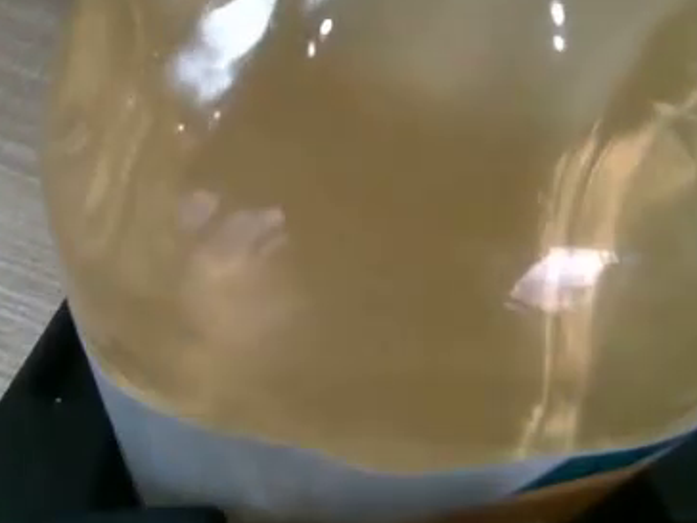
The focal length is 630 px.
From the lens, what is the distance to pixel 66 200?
16.6 centimetres

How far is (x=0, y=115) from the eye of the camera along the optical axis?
175 mm

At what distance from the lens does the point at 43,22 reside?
193 mm

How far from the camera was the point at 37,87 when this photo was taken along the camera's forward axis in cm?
18.1

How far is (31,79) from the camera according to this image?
0.598 feet

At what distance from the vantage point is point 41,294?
0.157 meters

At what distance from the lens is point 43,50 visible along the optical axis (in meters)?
0.188

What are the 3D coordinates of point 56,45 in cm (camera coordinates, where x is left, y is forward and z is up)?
(9.5, 19.0, 7.1)

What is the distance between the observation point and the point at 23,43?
0.615 feet

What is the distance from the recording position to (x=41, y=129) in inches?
6.93
